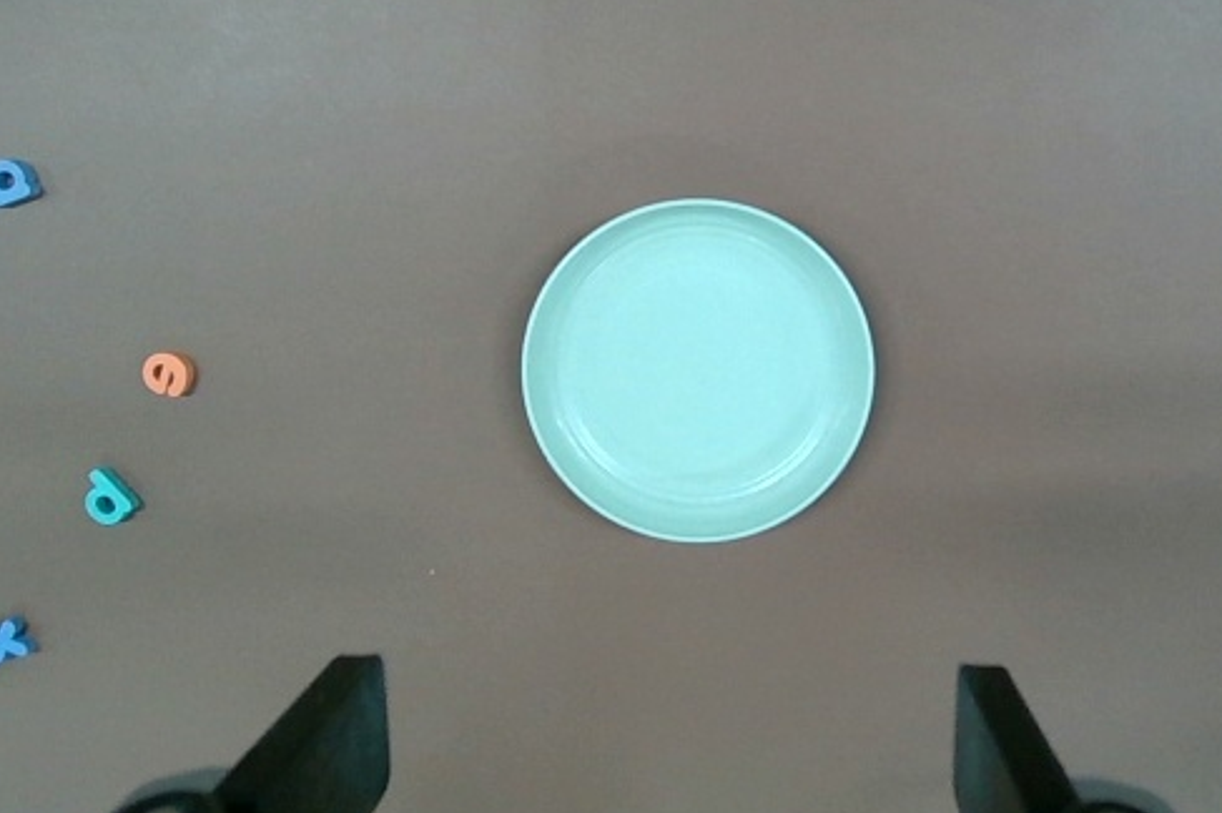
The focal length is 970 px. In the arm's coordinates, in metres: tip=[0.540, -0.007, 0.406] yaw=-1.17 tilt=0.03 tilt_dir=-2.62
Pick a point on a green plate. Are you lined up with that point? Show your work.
Green plate: at (696, 362)
Where the gripper would land: (716, 332)
Gap right in the image ≈ -0.012 m
Gap up in the image ≈ -0.018 m
Image right, in the arm's axes = (cos(yaw), sin(yaw)) = (cos(-1.17), sin(-1.17)) = (0.390, -0.921)
Image up, in the arm's axes = (-sin(yaw), cos(yaw)) = (0.921, 0.390)
Move = gap right × image right + gap up × image up = -0.012 × (0.390, -0.921) + (-0.018) × (0.921, 0.390) = (-0.021, 0.004) m
Target = tip + move = (0.540, -0.007) + (-0.021, 0.004) = (0.519, -0.003) m
Length of the move = √((-0.021)² + 0.004²) = 0.021 m
Lined up (within 0.02 m)? 0.021 ≥ 0.02, so no
